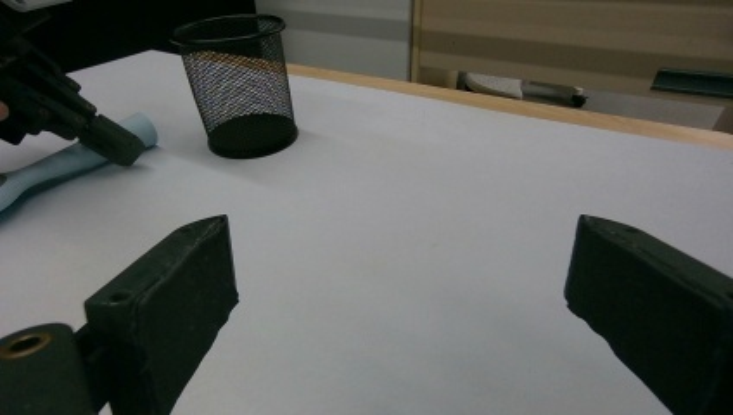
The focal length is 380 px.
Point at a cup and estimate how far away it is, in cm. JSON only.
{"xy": [230, 45], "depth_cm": 26.9}
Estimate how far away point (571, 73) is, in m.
1.258
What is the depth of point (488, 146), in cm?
32.8
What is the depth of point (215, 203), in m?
0.271
